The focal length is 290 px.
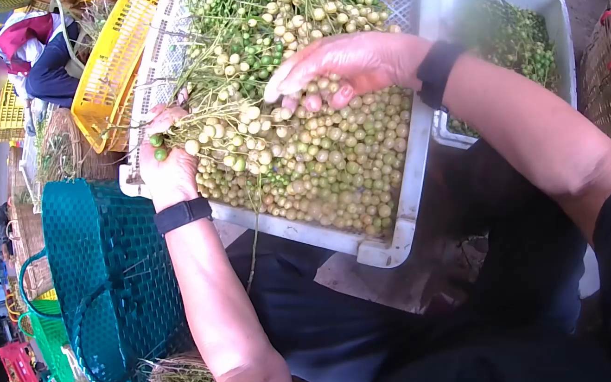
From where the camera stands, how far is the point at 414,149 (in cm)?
31.4

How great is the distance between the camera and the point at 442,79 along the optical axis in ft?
0.705

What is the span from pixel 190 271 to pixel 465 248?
606 mm

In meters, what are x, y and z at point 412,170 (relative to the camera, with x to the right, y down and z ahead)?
(0.124, -0.025, 0.318)

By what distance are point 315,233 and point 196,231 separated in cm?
16.1

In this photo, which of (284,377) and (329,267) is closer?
(284,377)

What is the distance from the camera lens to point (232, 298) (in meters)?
0.273

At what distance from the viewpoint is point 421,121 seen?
30.9cm

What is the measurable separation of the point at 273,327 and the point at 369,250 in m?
0.152

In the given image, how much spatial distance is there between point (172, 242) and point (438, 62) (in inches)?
12.27

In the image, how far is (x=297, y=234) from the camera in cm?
38.6

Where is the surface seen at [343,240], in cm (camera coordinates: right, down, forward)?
(4.9, 6.4, 36.2)

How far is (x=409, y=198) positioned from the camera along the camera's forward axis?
1.057 ft

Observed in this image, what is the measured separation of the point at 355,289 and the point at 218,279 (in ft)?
1.688

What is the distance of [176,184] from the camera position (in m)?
0.273

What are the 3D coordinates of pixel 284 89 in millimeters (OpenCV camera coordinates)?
(-22, -101, 271)

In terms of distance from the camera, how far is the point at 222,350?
25.1cm

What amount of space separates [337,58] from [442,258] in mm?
571

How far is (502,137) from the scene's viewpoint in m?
0.188
